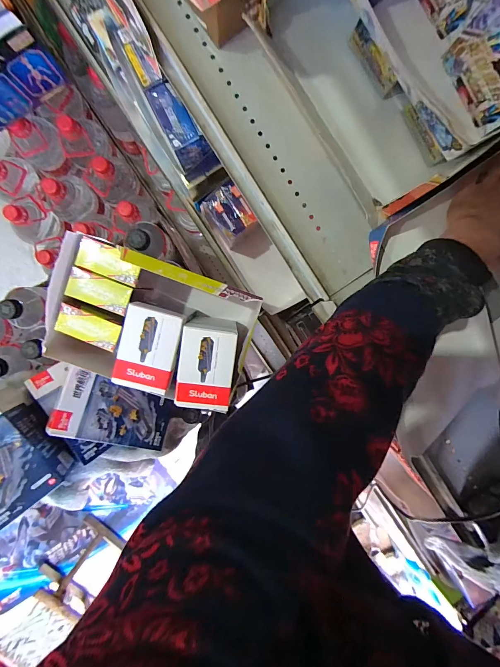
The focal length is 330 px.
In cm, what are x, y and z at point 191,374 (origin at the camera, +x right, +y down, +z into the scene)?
(-6.5, 4.6, 36.4)

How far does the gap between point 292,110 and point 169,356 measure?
0.29m

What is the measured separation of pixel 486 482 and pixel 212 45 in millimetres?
591

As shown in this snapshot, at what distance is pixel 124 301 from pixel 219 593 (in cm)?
31.8

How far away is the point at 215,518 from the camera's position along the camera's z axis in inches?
6.11

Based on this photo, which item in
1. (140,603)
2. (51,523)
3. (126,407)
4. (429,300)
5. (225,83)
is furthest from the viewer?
(51,523)

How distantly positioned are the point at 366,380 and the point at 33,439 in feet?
1.35

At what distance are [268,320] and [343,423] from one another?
0.46 metres

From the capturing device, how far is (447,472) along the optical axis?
1.344ft

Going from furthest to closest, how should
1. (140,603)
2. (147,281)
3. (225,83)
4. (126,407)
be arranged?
1. (147,281)
2. (126,407)
3. (225,83)
4. (140,603)

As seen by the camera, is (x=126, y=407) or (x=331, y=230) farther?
(x=126, y=407)

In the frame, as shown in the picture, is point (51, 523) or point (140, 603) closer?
point (140, 603)

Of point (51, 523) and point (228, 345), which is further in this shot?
point (51, 523)

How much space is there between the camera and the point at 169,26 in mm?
326

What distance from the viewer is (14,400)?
0.42 metres

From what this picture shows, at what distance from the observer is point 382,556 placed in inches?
49.14

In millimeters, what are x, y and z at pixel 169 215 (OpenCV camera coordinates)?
(-242, -356, 984)

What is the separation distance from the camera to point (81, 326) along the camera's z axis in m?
0.38

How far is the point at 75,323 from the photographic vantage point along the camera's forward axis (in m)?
0.38

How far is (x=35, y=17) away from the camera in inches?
27.61

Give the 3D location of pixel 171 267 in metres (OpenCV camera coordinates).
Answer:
(-0.091, -0.076, 0.375)

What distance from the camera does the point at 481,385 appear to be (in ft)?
1.25

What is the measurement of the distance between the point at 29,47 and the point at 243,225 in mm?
479
